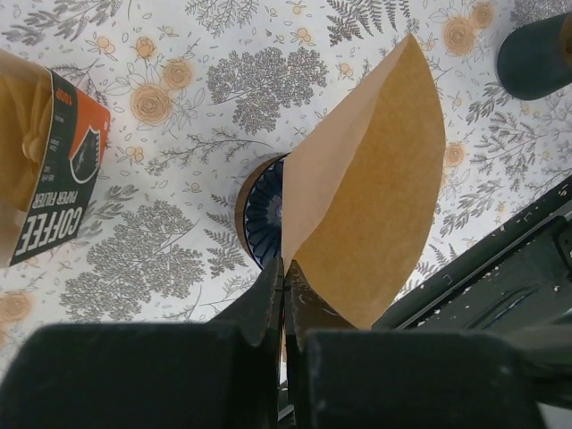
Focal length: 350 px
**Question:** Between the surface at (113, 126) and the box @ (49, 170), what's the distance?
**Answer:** 5.0 inches

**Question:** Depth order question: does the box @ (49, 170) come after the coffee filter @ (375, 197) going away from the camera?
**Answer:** yes

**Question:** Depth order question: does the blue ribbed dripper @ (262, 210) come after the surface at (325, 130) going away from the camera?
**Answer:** yes

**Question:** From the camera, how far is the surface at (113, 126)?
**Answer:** 13.6 inches

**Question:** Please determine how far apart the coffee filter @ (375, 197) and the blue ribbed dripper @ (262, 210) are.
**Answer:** 3.5 inches

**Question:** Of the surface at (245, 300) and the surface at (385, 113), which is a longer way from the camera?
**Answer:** the surface at (385, 113)

